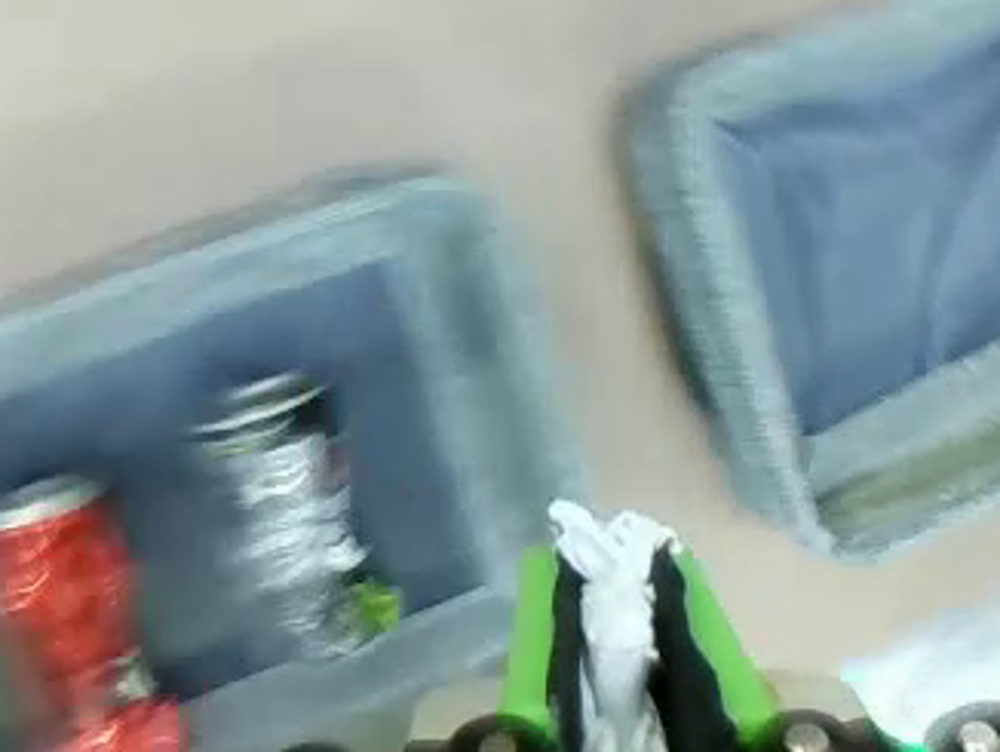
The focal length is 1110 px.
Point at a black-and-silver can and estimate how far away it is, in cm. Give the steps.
Pixel: (271, 437)
Endpoints: (248, 384), (337, 652)
Apparent span = sqrt((337 - 248)^2 + (652 - 384)^2) = 282 px
Real span ≈ 11.3 cm
Depth = focal length * real span / apparent span = 1110 * 11.3 / 282 = 44.5 cm
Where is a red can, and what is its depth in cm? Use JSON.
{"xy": [50, 560], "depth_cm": 39.3}
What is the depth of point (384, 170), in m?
0.455
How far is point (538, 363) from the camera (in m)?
0.403
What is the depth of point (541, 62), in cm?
46.7
